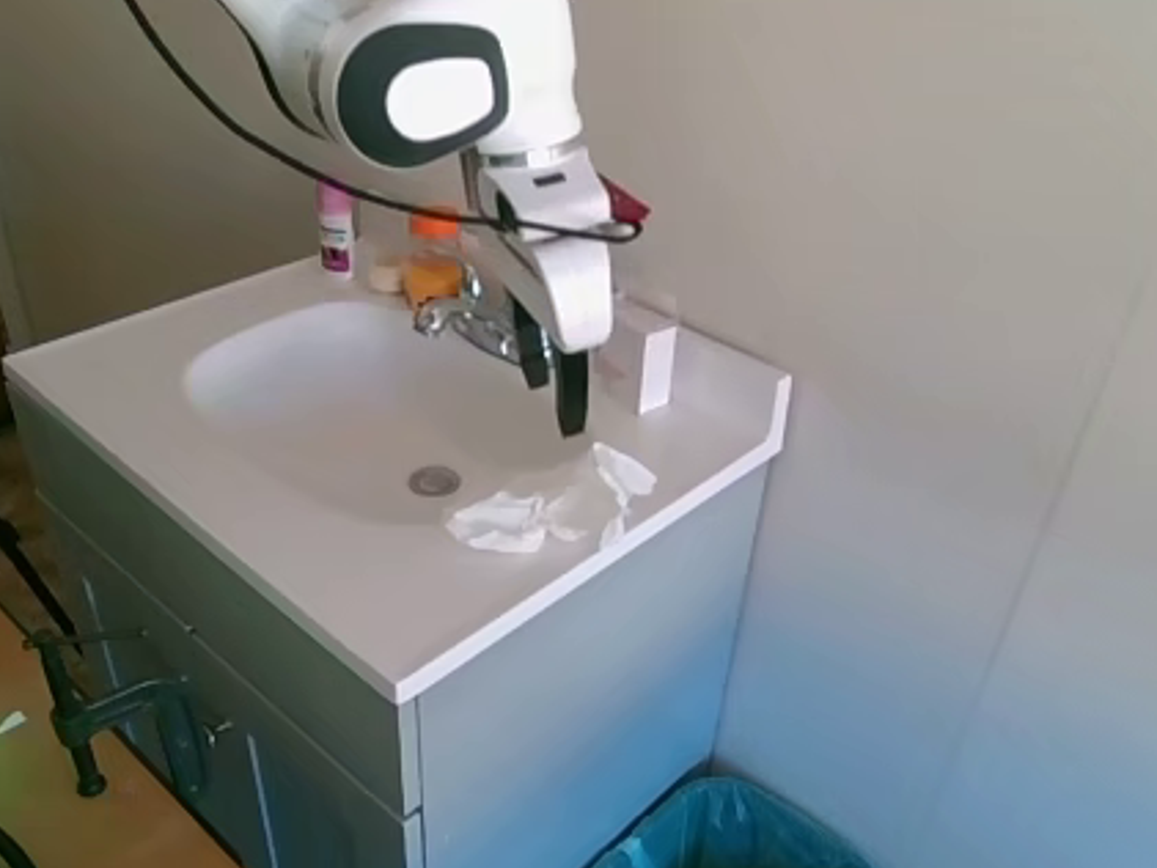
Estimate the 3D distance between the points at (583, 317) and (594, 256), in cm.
4.0
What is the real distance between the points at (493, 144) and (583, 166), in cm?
6.3
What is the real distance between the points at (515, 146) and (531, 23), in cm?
7.6
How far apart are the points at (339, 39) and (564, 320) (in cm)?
21.9
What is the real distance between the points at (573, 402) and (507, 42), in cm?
25.6
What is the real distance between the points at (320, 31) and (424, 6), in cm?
7.6
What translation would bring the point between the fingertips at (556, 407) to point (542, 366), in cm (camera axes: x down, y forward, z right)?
-3.6, 2.4, -1.1
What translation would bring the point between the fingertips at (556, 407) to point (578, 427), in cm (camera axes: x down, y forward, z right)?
1.8, -4.1, 1.6
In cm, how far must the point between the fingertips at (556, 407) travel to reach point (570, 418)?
5.2
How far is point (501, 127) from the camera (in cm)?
69.7
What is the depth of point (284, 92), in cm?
72.7
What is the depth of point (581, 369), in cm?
78.7
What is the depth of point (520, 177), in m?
0.714
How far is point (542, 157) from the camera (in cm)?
71.4
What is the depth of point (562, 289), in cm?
70.6
